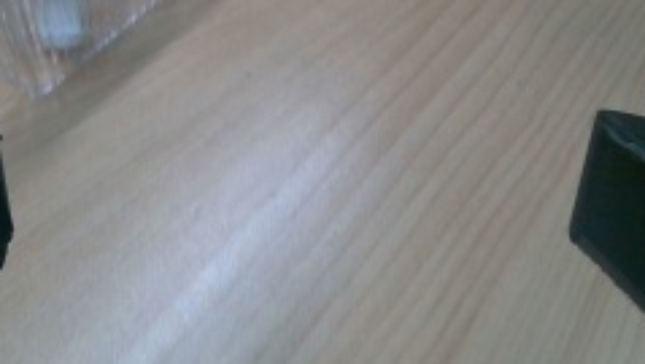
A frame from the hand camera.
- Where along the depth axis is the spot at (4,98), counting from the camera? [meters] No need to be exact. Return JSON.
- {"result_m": 0.20}
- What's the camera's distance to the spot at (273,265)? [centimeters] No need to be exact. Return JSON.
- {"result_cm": 19}
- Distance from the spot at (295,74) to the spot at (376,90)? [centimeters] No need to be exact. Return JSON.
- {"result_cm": 3}
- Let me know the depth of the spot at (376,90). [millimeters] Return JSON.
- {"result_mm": 236}
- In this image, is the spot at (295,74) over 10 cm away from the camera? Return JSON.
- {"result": true}
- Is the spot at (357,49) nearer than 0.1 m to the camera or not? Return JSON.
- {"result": false}
